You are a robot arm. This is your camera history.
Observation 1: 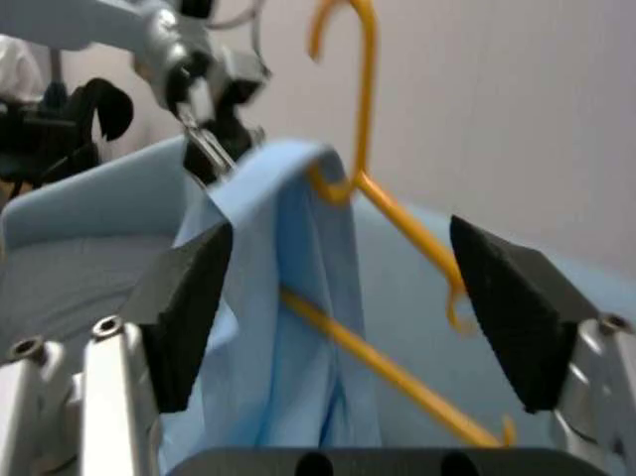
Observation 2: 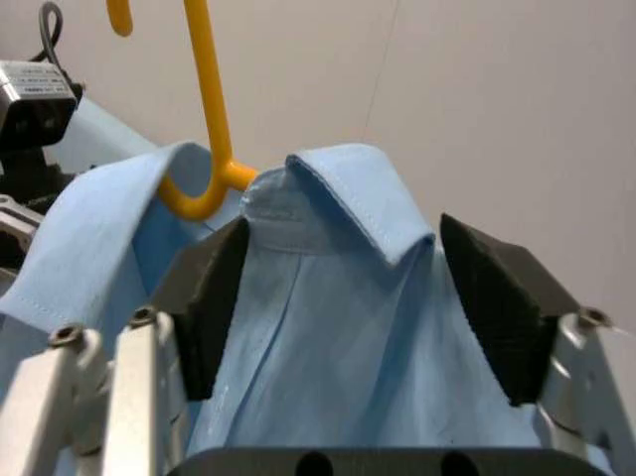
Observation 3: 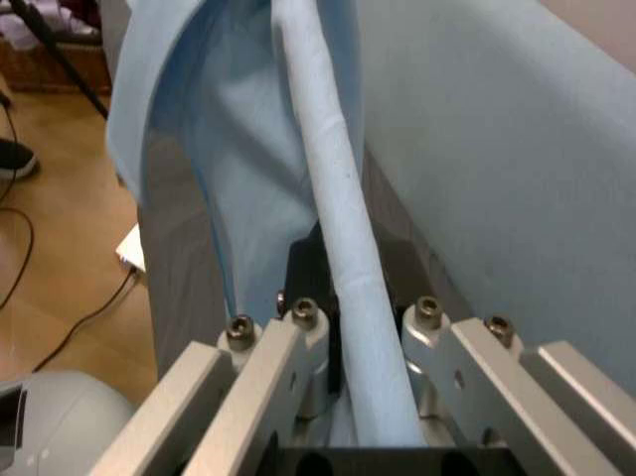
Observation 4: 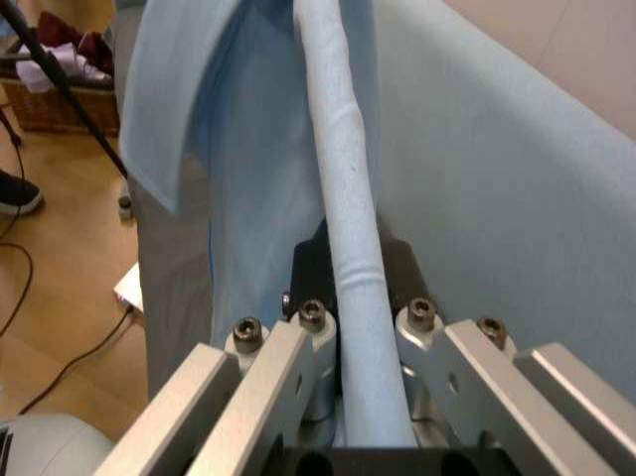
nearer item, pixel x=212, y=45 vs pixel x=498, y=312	Pixel x=212, y=45.
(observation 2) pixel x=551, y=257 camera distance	48.2 centimeters.
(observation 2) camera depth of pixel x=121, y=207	15.3 centimeters.
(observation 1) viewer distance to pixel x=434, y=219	62.0 centimeters.
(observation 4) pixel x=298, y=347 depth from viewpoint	8.1 centimeters.
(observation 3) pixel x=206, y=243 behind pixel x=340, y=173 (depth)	49.7 centimeters.
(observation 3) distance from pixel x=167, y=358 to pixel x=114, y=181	87.9 centimeters.
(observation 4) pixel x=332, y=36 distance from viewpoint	12.2 centimeters.
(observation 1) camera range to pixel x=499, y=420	53.7 centimeters.
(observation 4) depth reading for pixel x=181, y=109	15.0 centimeters.
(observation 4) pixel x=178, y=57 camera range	14.7 centimeters.
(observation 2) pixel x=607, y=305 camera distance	45.5 centimeters.
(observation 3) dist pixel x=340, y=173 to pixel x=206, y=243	54.2 centimeters.
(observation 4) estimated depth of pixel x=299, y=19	12.7 centimeters.
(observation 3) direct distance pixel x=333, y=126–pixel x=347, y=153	0.9 centimeters.
